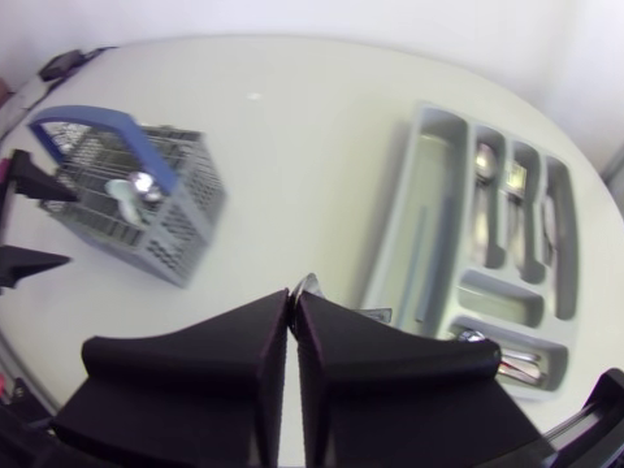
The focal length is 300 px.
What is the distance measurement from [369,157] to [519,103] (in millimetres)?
419

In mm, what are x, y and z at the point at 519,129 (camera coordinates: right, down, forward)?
(408, -196, 446)

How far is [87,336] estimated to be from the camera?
30.3cm

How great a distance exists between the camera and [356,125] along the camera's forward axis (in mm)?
448

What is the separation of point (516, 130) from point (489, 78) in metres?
0.21

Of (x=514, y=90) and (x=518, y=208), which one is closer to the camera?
(x=518, y=208)

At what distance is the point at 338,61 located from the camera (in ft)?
1.78

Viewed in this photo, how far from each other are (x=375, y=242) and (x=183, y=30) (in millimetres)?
810

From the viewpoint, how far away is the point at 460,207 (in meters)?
0.32

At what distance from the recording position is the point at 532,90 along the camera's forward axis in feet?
1.70

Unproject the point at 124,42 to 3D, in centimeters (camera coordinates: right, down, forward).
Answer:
(-64.6, -66.1, 70.9)

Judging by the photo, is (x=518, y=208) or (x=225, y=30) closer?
(x=518, y=208)

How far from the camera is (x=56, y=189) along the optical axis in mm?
223

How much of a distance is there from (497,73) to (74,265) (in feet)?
3.10

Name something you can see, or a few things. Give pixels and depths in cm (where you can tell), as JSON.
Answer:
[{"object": "drawer tray", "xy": [412, 234], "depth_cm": 35.5}, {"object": "table", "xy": [284, 144], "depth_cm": 43.3}, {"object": "silver utensil", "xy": [306, 282]}]

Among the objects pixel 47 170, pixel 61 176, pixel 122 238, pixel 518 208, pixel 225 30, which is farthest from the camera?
pixel 225 30

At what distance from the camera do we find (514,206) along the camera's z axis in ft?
1.18

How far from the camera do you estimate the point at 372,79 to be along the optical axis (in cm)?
50.8
